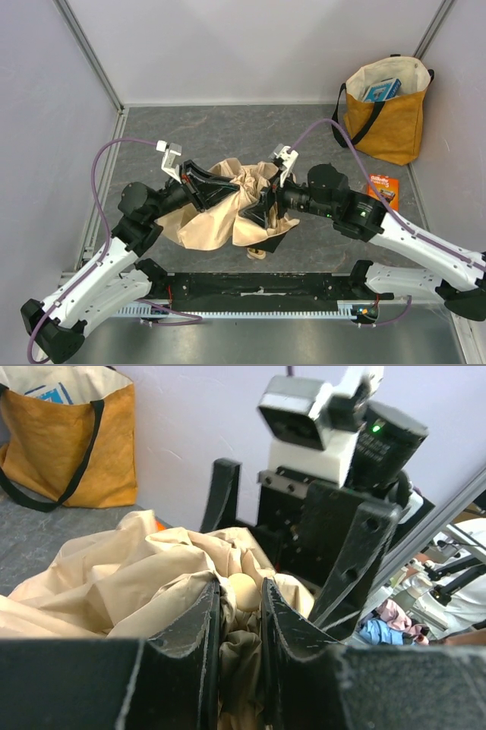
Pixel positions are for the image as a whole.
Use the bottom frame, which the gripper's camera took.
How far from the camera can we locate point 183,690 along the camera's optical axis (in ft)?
0.17

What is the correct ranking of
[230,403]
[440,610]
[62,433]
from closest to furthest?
1. [62,433]
2. [230,403]
3. [440,610]

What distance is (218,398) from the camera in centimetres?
71.1

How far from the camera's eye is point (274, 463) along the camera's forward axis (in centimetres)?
22.3

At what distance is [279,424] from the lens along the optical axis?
0.596 ft

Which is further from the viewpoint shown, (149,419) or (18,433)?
(149,419)

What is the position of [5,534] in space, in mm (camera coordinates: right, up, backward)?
(-432, 25, -526)

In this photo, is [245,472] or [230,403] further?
[245,472]

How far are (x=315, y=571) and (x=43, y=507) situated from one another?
0.62m

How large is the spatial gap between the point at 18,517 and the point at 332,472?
626 mm

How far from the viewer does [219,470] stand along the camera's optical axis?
8.85 inches

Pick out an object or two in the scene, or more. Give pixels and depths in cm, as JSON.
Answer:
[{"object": "umbrella", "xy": [115, 586], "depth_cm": 15.5}, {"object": "pale round knob", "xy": [243, 591], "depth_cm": 13.8}]

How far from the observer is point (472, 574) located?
4.016ft

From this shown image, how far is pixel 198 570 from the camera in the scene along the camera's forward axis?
15.1cm

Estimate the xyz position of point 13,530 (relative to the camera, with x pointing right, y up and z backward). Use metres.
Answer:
(-0.432, 0.035, -0.544)

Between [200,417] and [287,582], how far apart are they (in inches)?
27.05

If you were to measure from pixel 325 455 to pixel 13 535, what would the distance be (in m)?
0.59

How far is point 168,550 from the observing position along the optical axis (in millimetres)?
154
